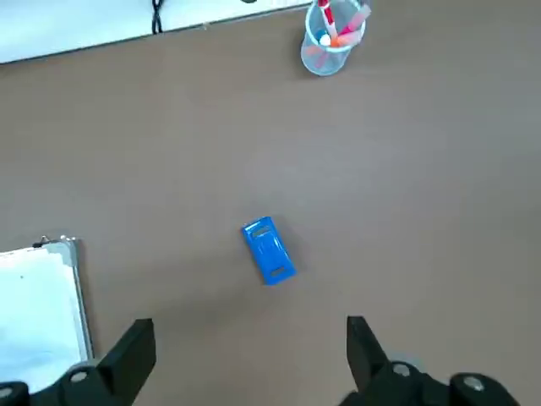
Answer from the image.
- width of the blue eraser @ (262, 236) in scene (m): 0.05
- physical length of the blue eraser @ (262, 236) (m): 0.11
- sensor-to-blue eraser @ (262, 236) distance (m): 0.54
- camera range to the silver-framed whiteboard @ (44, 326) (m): 0.56
